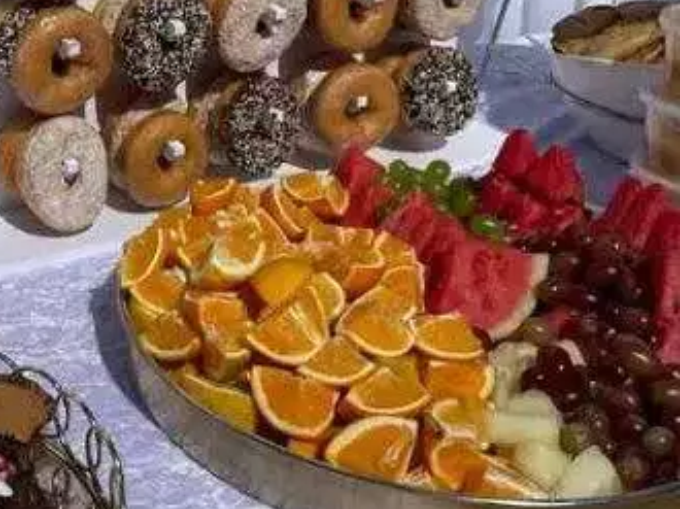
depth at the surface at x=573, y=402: 1.30 m
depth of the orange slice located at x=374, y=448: 1.26 m
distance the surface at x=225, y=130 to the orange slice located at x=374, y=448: 0.45 m
